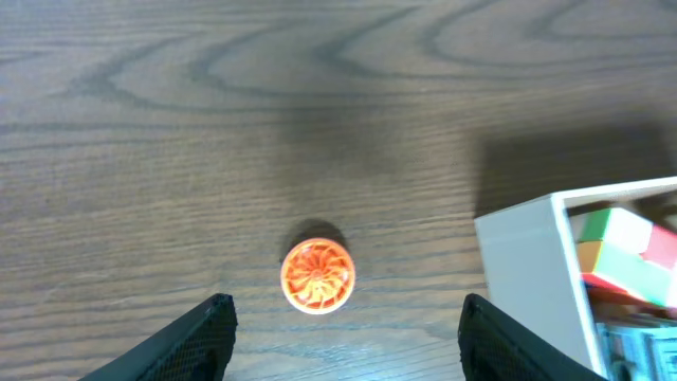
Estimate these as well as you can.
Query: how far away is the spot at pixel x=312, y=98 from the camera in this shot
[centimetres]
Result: 29.4 centimetres.
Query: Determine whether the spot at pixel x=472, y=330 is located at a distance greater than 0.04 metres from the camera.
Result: Yes.
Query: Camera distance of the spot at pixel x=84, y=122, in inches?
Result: 11.2 inches.
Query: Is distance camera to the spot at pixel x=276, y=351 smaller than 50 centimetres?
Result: Yes.
